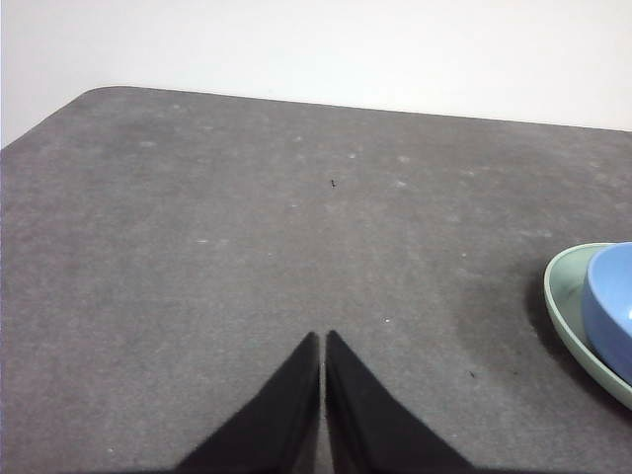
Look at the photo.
(1) Give the depth of the point at column 183, row 314 relative to the camera.
A. 289 mm
B. 444 mm
C. 188 mm
Solution: A. 289 mm
(2) does the camera sit more than 300 mm from the point at column 177, row 185
A. Yes
B. No
Solution: A. Yes
(3) With the point at column 357, row 375 as zero, what's the depth of the plate @ column 565, row 297?
A. 426 mm
B. 1449 mm
C. 785 mm
D. 231 mm
Solution: D. 231 mm
(4) depth of the point at column 562, row 231
A. 438 mm
B. 869 mm
Solution: A. 438 mm
(5) How far back from the lens is the point at column 250, row 166?
A. 976 mm
B. 241 mm
C. 485 mm
Solution: C. 485 mm
(6) distance the plate @ column 565, row 297 and the point at column 250, row 166
A. 323 mm
B. 135 mm
C. 209 mm
Solution: A. 323 mm
(7) From where this photo was taken, how far away is the point at column 76, row 308?
A. 80 mm
B. 532 mm
C. 282 mm
D. 150 mm
Solution: C. 282 mm
(8) What is the distance between the point at column 76, row 308 and the point at column 183, row 314, measured point to point?
A. 65 mm
B. 44 mm
Solution: A. 65 mm
